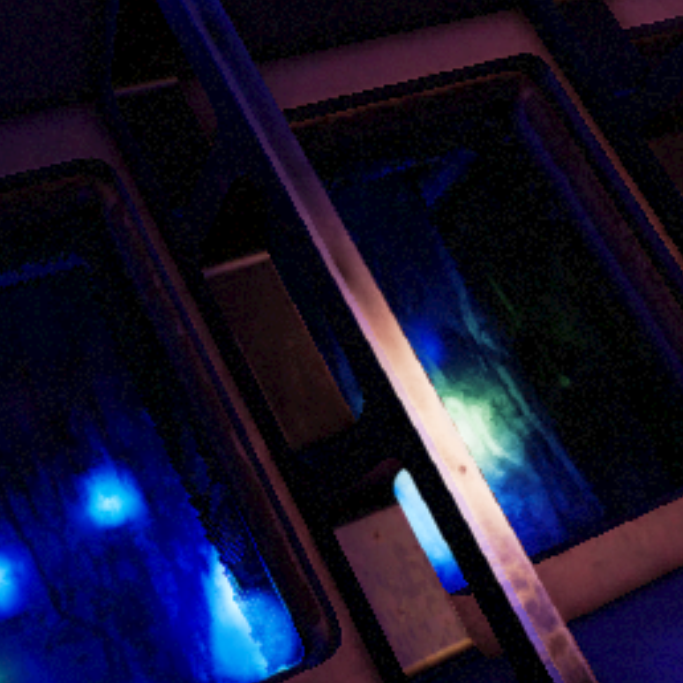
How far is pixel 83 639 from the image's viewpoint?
1474mm

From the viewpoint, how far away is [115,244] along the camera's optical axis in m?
1.91

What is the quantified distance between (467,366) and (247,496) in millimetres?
685

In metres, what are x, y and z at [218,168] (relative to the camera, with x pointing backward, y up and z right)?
(-1.56, 0.29, -0.23)

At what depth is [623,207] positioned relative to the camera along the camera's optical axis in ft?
7.58

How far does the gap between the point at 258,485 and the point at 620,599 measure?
0.73 m

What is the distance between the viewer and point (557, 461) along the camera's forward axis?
2.05 m

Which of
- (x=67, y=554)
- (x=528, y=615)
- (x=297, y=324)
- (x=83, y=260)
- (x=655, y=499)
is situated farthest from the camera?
(x=655, y=499)

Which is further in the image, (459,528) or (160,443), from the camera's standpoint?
(160,443)

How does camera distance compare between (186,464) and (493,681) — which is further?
(186,464)

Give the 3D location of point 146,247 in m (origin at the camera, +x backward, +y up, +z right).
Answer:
(-1.79, 0.18, -0.41)

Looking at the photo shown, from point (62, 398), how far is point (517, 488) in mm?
1029

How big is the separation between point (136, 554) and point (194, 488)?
0.63 ft

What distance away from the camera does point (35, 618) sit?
4.80ft

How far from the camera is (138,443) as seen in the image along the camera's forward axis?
5.64 ft

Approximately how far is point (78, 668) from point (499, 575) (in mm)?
793

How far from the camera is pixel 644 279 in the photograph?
7.51 ft

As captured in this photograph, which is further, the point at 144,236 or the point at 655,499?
the point at 655,499

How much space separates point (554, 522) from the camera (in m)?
1.97

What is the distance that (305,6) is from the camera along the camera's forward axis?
2076 mm

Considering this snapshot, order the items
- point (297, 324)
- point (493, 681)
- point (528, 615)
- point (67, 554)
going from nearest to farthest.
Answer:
1. point (528, 615)
2. point (493, 681)
3. point (67, 554)
4. point (297, 324)

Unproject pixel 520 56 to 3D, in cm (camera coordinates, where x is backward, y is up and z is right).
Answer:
(-241, 66, 41)

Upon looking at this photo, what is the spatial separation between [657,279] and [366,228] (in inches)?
27.8
